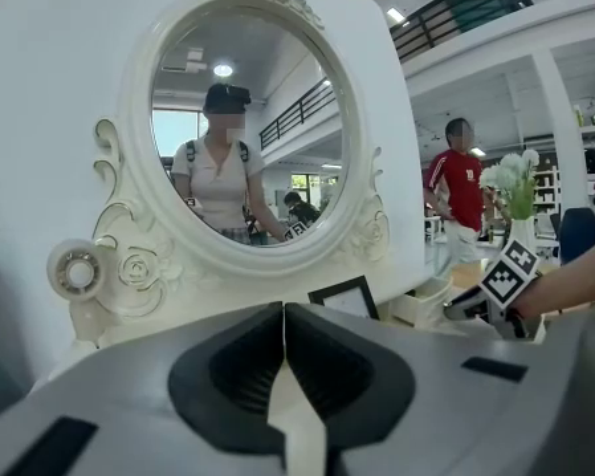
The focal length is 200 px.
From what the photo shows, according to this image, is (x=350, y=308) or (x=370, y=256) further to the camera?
(x=370, y=256)

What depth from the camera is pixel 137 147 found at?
216mm

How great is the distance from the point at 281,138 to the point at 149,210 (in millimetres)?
299

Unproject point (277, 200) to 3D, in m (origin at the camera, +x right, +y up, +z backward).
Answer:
(-0.040, 0.075, -0.400)

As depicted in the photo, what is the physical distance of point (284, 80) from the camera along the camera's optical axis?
1.240ft

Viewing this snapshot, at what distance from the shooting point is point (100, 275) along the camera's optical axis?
21.1 cm

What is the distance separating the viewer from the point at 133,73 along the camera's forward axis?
0.604ft

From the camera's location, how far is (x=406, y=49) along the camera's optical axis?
1.975 m

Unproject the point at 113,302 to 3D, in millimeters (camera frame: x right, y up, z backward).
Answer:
(-270, -110, -229)

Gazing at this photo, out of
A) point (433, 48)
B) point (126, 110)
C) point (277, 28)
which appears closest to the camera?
point (126, 110)

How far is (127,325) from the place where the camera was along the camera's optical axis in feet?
0.799

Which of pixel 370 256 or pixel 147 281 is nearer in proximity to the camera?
pixel 147 281

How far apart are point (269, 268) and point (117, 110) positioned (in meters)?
0.361

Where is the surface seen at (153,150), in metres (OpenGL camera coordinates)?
(-0.212, 0.123, -0.230)

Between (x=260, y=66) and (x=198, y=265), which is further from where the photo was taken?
(x=260, y=66)

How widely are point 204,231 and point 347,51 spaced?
0.627m

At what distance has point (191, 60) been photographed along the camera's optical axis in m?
0.257

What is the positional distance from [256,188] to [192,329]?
327mm

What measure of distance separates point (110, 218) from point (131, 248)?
0.055 metres

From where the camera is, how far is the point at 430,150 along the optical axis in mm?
4118

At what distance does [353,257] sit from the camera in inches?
18.99

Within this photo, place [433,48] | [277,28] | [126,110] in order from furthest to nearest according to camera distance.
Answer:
[433,48]
[277,28]
[126,110]

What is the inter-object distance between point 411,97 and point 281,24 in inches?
109.75
